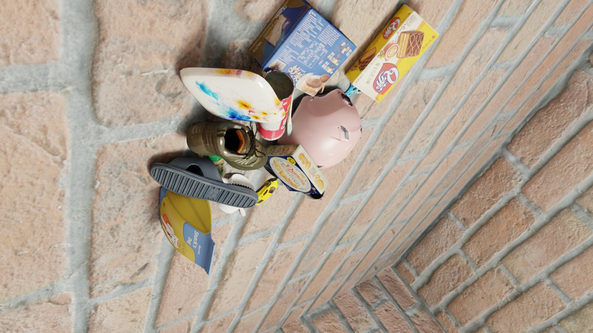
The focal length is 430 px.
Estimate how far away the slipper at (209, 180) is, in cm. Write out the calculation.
Edges: (150, 170), (257, 194)
Real size across the line of sight: about 26.4 cm
Size in the image = sqrt((257 - 150)^2 + (194 - 170)^2) = 110 px
Depth = focal length * real size / size in the image = 430 * 26.4 / 110 = 103.2 cm
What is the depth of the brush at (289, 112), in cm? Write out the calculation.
Edges: (292, 79), (290, 134)
Real size across the line of sight: about 12.8 cm
Size in the image = sqrt((292 - 290)^2 + (134 - 79)^2) = 55 px
Depth = focal length * real size / size in the image = 430 * 12.8 / 55 = 100.1 cm
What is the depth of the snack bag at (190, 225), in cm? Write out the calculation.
Edges: (161, 187), (209, 274)
Real size across the line of sight: about 24.8 cm
Size in the image = sqrt((209 - 161)^2 + (274 - 187)^2) = 99 px
Depth = focal length * real size / size in the image = 430 * 24.8 / 99 = 107.7 cm
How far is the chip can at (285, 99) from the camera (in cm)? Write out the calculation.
Edges: (277, 70), (271, 140)
Real size across the line of sight: about 15.8 cm
Size in the image = sqrt((277 - 271)^2 + (140 - 70)^2) = 70 px
Depth = focal length * real size / size in the image = 430 * 15.8 / 70 = 97.1 cm
